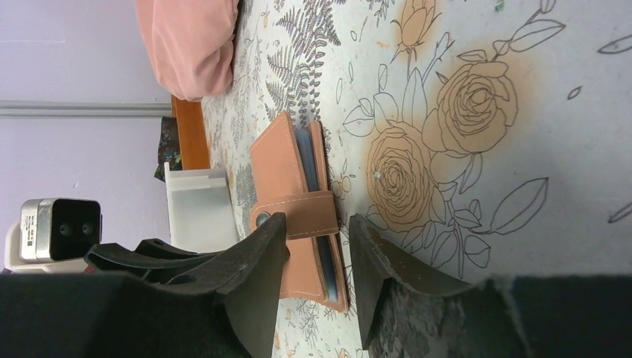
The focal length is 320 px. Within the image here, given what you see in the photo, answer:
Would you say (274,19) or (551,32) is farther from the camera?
(274,19)

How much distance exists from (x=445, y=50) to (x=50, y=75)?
85.6 cm

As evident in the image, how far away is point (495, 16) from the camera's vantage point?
3.30 inches

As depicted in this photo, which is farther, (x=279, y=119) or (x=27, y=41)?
(x=27, y=41)

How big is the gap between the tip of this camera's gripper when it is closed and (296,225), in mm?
14

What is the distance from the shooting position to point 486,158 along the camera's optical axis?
9.0 cm

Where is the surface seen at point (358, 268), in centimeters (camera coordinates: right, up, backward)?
(1.4, -3.2, -12.0)

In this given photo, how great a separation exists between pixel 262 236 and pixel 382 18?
0.311 feet

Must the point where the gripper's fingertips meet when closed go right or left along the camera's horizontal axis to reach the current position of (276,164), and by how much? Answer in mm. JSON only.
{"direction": "left", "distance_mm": 25}

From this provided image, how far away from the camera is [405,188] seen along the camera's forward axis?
12.1 cm

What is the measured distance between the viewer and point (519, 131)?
0.081m

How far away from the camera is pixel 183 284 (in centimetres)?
6.9

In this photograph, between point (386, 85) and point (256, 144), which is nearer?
point (386, 85)

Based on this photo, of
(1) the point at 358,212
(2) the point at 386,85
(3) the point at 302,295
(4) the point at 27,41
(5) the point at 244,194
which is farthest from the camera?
(4) the point at 27,41

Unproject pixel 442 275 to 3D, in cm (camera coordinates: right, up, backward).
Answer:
(3.0, -2.3, -7.8)

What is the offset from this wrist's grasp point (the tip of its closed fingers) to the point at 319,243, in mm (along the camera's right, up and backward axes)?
(1, -13, -19)

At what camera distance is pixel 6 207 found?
0.678m

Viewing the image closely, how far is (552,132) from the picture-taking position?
0.243 ft

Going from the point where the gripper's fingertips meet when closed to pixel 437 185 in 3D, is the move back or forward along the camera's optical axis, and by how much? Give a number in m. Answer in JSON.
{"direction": "back", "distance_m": 0.042}

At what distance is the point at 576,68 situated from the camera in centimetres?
6.9

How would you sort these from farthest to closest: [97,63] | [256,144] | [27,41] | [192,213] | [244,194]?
[97,63] → [27,41] → [192,213] → [244,194] → [256,144]

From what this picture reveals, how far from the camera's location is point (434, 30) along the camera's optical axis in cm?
10.3

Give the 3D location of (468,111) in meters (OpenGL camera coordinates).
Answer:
(0.044, 0.021, -0.094)

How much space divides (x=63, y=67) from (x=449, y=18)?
0.827 meters

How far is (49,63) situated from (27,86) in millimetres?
103

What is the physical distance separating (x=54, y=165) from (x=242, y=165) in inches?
25.69

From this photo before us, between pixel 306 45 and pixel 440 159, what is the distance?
11.9 centimetres
